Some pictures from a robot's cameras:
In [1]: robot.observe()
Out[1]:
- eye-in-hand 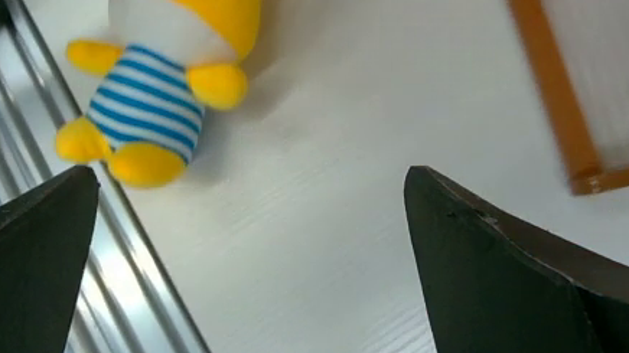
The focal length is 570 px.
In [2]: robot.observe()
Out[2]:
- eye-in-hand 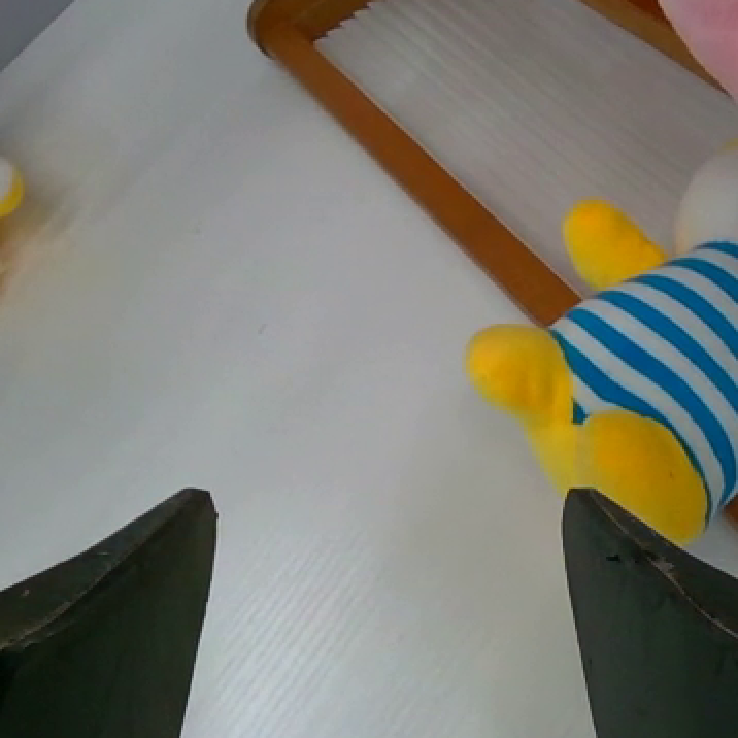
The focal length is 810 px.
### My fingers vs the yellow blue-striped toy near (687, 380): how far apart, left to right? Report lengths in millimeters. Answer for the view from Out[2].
Right 83 millimeters

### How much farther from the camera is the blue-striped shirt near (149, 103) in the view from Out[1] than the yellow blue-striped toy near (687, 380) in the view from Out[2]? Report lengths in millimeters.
142 millimeters

